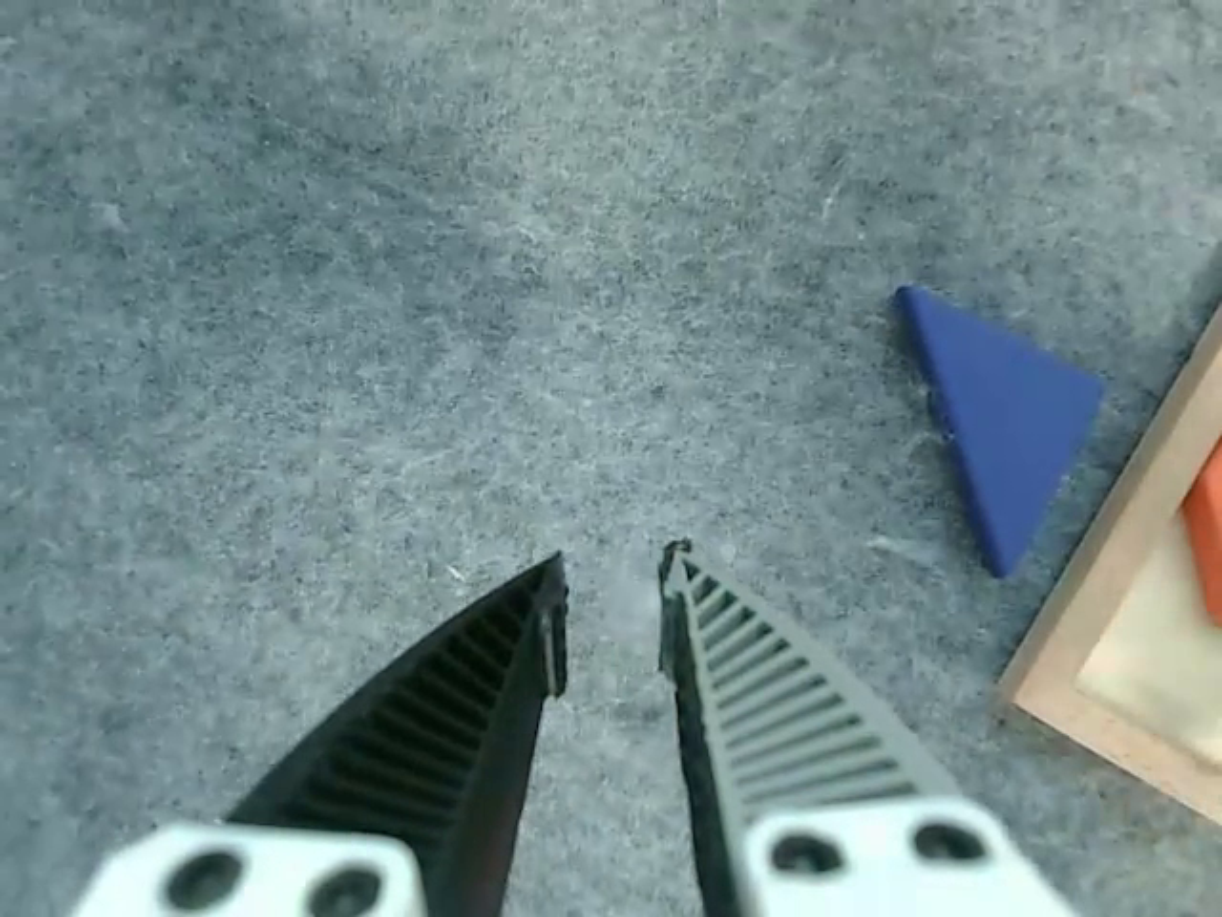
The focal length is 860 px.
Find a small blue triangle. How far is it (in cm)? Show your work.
Pixel: (1016, 409)
Opposite edges: (947, 434), (1100, 381)
Apparent span = sqrt((1100 - 947)^2 + (434 - 381)^2) = 162 px
True span: about 3.4 cm
Depth = focal length * true span / apparent span = 860 * 3.4 / 162 = 18.0 cm
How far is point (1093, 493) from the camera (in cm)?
19.2
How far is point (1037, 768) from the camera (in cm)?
19.4
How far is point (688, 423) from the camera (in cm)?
18.9
